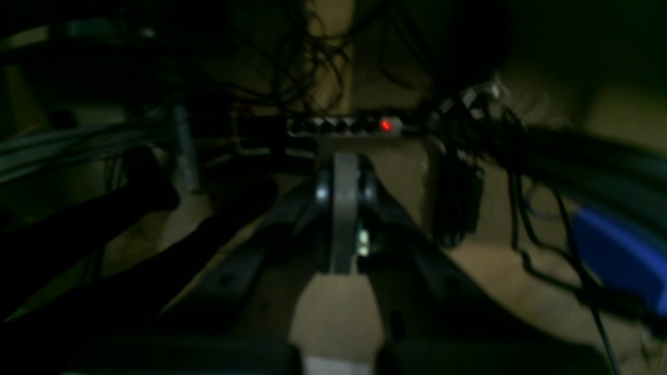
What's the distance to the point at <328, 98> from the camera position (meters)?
about 0.805 m
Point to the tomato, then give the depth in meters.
I don't see the tomato anywhere in the frame.
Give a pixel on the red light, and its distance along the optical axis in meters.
<386, 125>, 0.740 m
